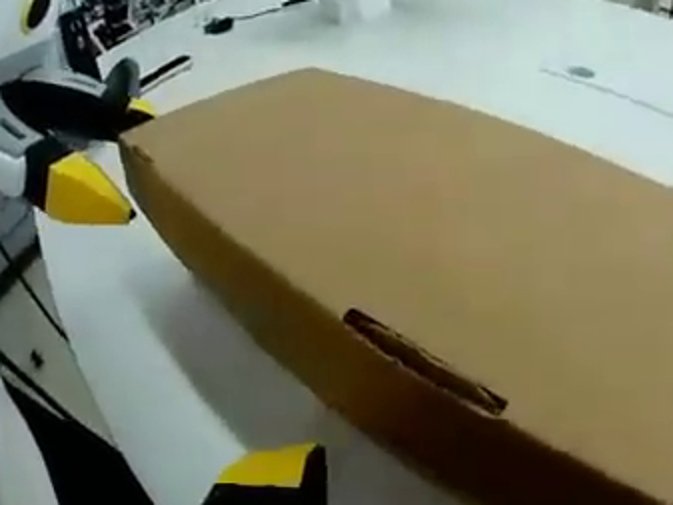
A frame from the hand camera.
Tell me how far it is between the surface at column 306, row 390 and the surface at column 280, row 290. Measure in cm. 12cm.
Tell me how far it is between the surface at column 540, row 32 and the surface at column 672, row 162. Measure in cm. 39cm.
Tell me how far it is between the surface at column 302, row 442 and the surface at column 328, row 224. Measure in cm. 13cm.
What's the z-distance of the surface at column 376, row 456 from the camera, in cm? 19cm.
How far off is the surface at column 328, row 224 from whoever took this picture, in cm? 13cm.
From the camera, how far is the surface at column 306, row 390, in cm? 22cm.
